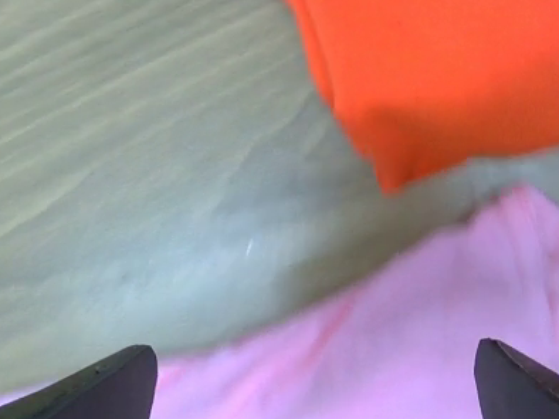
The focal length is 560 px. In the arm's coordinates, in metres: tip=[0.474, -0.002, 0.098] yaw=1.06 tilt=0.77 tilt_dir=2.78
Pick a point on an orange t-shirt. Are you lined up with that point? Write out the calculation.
Orange t-shirt: pixel (515, 37)
Going straight down, the gripper lands at: (347, 311)
Error right in the picture ≈ 0.055 m
Error up in the picture ≈ 0.087 m
Picture right, in the arm's axes = (cos(yaw), sin(yaw)) = (cos(1.06), sin(1.06)) = (0.489, 0.872)
Picture up, in the arm's axes = (-sin(yaw), cos(yaw)) = (-0.872, 0.489)
Move = error right * picture right + error up * picture up = 0.055 * (0.489, 0.872) + 0.087 * (-0.872, 0.489) = (-0.049, 0.091) m
New position = tip + move = (0.474, -0.002) + (-0.049, 0.091) = (0.425, 0.089) m
Distance to move = sqrt((-0.049)^2 + 0.091^2) = 0.103 m
Lined up (within 0.02 m)? 0.103 >= 0.02, so no
